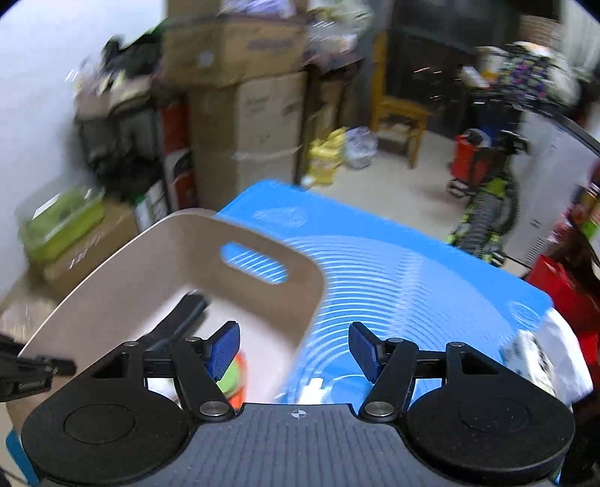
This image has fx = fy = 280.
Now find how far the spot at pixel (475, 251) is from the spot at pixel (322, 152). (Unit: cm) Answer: Roughly 104.7 centimetres
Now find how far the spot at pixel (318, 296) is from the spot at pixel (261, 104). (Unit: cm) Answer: Roughly 83.6 centimetres
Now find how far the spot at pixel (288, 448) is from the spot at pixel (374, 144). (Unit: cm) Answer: Roughly 185.1 centimetres
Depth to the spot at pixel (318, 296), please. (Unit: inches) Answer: Roughly 10.2 inches
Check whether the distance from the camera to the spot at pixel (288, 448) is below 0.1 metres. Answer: Yes
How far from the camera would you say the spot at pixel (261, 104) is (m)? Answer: Roughly 0.845 metres
